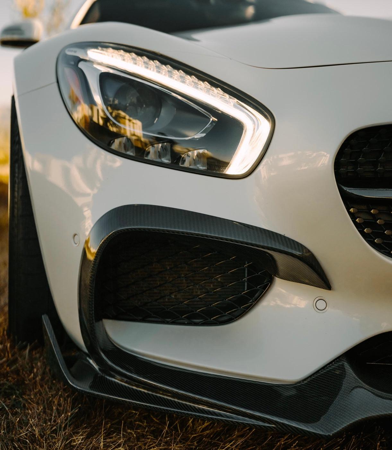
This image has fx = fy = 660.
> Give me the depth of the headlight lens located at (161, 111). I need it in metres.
1.40 metres.
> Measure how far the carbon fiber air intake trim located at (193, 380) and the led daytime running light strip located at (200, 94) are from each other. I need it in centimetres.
59 centimetres.
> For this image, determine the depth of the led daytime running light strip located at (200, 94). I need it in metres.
1.39 metres.
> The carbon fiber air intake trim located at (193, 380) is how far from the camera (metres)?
1.36 metres.
